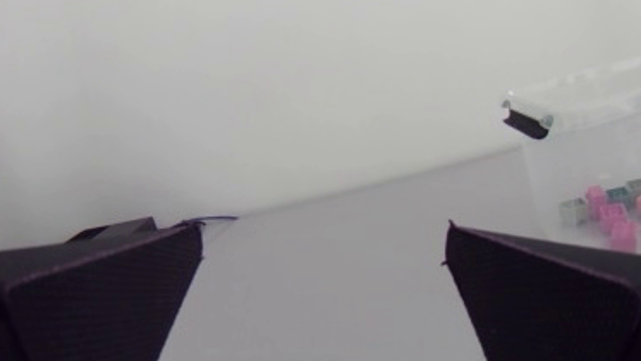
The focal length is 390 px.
(1) Is pixel (574, 189) more distant from the camera than 20 centimeters? Reply YES or NO.
Solution: YES
(2) How far from the camera would you say pixel (296, 224) is?
Solution: 72.3 centimeters, roughly.
(3) At what distance from the camera does pixel (179, 201) appear?
Solution: It's about 86.8 centimeters away.
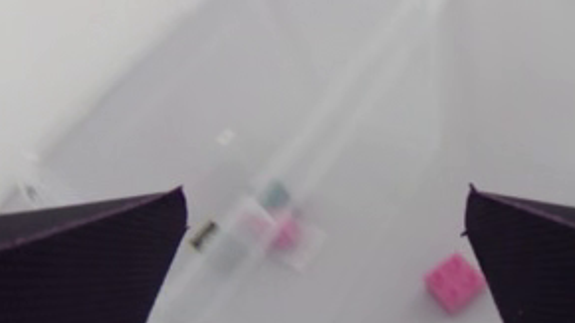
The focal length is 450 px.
(4) Is pixel (296, 30) more distant from the camera than 53 centimeters? Reply YES or NO.
Solution: NO
(5) How far from the camera would you say pixel (462, 183) is?
Solution: 35.1 centimeters, roughly.
(6) At what distance from the camera does pixel (490, 310) appear?
Solution: It's about 27.9 centimeters away.
